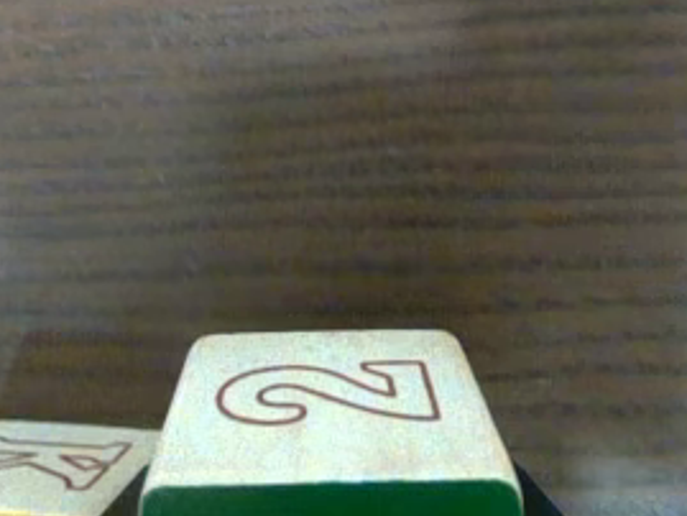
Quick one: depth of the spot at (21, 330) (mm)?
115 millimeters
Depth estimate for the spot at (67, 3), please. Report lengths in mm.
110 millimeters
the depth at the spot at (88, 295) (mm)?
113 millimeters
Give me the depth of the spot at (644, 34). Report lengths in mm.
104 millimeters
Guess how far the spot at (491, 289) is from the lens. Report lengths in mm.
109 millimeters
